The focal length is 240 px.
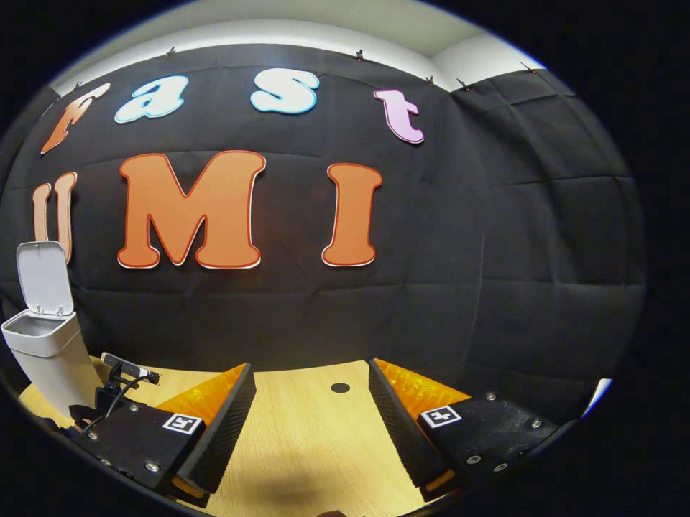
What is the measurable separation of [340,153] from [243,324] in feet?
2.39

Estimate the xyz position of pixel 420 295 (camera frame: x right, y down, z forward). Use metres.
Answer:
(0.332, 0.178, 0.963)

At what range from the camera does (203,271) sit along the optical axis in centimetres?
55.4

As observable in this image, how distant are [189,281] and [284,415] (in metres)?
0.53

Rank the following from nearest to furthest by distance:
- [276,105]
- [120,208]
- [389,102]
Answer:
[120,208] < [276,105] < [389,102]

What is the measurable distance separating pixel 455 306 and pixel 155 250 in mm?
1168

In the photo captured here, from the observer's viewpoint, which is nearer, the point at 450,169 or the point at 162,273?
the point at 162,273

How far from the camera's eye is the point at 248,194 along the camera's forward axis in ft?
1.92

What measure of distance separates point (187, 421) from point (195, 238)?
601 mm

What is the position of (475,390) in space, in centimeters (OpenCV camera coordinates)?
(76.1, 78.4, 91.5)

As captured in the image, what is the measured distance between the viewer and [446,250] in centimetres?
96.7

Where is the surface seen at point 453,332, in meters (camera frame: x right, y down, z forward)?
(0.531, 0.381, 0.962)

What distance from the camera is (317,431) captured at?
45.1cm

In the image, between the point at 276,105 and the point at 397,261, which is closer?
the point at 276,105

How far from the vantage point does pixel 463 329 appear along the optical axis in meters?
0.95

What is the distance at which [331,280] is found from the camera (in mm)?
760

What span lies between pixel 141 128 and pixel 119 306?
0.62 metres

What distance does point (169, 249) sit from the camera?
48.5cm

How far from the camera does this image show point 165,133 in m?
0.42

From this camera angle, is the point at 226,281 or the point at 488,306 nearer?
the point at 226,281

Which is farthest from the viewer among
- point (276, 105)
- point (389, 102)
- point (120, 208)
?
point (389, 102)

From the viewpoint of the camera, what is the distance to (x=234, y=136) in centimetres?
54.7

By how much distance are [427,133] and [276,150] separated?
2.678 feet
